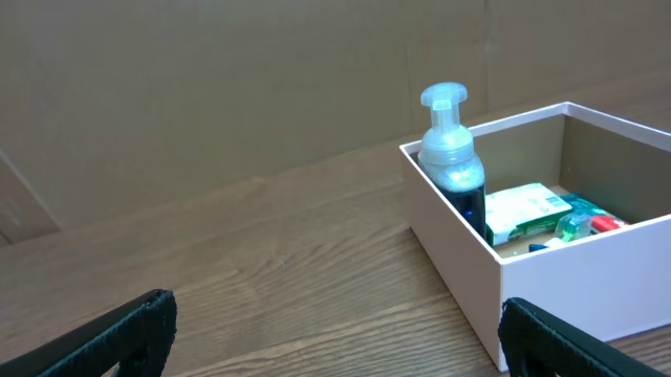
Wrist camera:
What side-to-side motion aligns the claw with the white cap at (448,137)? Just about 9.0 centimeters right.
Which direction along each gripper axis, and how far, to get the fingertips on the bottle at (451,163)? It's 9.3 centimeters right, 3.1 centimeters down and 18.8 centimeters forward in the gripper's frame.
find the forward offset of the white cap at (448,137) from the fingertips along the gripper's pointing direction It's 19.6 centimeters.
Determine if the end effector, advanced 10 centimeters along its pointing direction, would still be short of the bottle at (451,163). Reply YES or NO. YES
